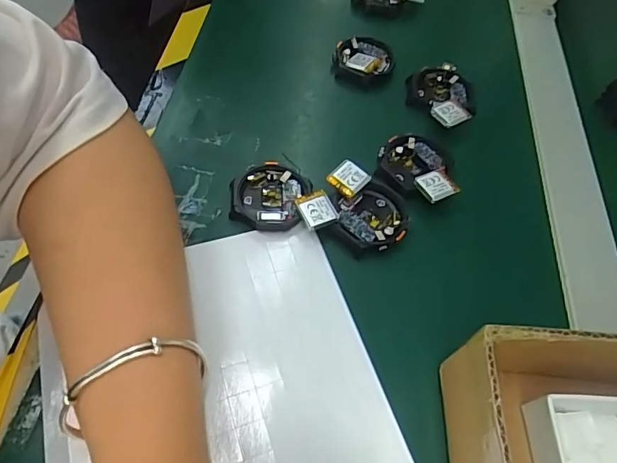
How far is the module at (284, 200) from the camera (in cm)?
30.0
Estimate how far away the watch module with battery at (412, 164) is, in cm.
31.9
